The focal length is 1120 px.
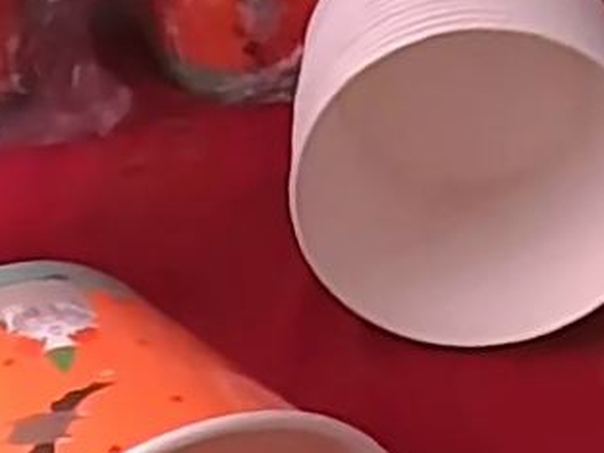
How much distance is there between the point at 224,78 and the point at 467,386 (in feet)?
0.917

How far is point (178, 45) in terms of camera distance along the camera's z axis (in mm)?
730

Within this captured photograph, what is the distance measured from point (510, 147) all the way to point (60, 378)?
250 millimetres

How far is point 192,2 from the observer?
2.320 feet

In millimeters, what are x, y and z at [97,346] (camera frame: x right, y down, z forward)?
(-61, 36, 334)

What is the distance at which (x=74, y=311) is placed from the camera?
35.5 cm

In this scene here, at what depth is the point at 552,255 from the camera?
0.513 m

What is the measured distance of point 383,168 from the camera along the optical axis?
50.1cm

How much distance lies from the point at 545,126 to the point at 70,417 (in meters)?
0.268

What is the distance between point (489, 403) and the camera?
54.5 centimetres

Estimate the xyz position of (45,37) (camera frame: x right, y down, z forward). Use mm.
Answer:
(-153, -113, 671)

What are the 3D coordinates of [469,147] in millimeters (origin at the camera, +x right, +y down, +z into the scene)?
(74, -35, 496)

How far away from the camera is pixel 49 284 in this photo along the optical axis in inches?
14.85

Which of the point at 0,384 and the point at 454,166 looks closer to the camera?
the point at 0,384

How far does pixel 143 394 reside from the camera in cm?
30.7

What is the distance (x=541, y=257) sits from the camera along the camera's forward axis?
20.20 inches

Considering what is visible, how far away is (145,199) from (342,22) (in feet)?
0.552

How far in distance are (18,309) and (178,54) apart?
1.317 ft

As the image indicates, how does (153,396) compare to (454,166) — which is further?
(454,166)

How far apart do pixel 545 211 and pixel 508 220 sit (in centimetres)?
1.7
